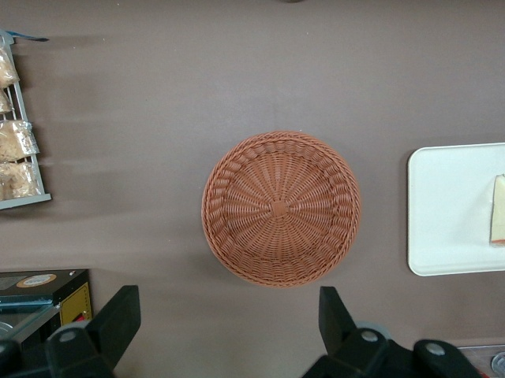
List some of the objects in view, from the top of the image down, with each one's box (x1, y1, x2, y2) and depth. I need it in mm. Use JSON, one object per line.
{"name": "clear plastic food package", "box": [0, 120, 39, 162], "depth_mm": 533}
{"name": "round wicker basket", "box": [202, 132, 361, 287], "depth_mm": 601}
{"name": "white rectangular tray", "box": [408, 143, 505, 276], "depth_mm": 614}
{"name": "clear plastic food package", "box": [0, 162, 41, 199], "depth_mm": 539}
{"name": "clear plastic food package", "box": [0, 173, 11, 201], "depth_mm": 529}
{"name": "black and yellow box", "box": [0, 269, 92, 350], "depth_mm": 494}

